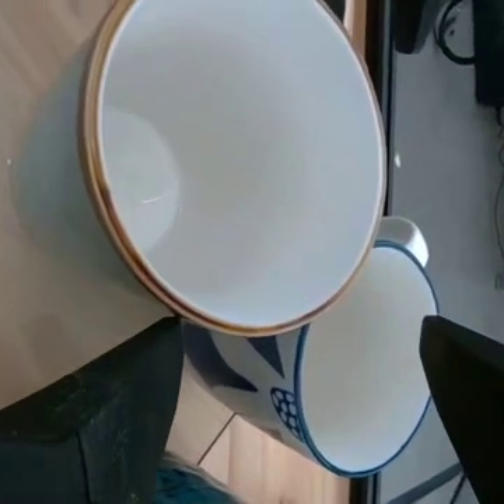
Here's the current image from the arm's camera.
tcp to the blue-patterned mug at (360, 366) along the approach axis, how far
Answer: About 0.053 meters.
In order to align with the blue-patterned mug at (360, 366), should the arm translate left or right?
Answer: Right.
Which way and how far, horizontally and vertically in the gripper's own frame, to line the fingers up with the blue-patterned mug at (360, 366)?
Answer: Right 0.025 meters; down 0.045 meters.
